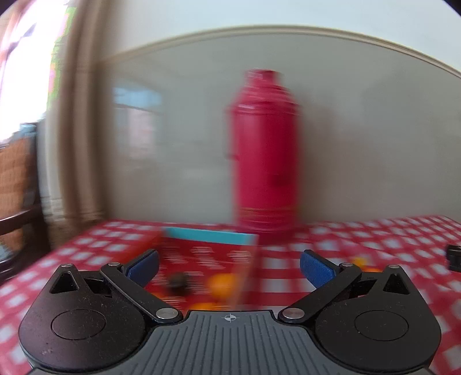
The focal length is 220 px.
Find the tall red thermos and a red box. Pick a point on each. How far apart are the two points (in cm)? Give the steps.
Tall red thermos: at (266, 153), depth ≈ 39.0 cm
Red box: at (207, 257), depth ≈ 38.2 cm
Offset across the image ≈ 22.0 cm
Depth offset = 39.0 - 38.2 = 0.8 cm
Straight-line distance = √(offset across the image² + depth offset²) = √(22.0² + 0.8²) = 22.0 cm
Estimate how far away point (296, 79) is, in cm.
49.1
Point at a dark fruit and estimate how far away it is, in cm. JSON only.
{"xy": [179, 281], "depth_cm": 27.6}
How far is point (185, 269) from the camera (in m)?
0.352
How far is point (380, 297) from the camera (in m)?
0.059
